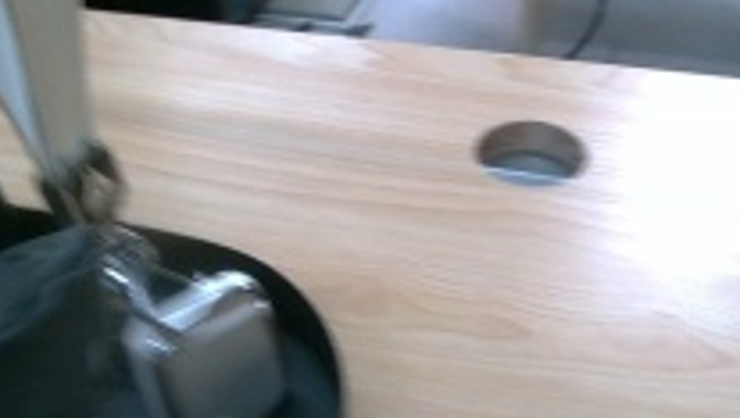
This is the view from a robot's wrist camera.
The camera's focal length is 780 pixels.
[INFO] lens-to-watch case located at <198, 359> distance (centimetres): 22
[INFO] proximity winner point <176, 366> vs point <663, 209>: point <176, 366>
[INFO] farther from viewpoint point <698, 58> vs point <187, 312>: point <698, 58>
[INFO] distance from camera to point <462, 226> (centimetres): 32
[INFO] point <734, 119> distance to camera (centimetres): 36
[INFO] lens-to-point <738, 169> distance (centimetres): 34
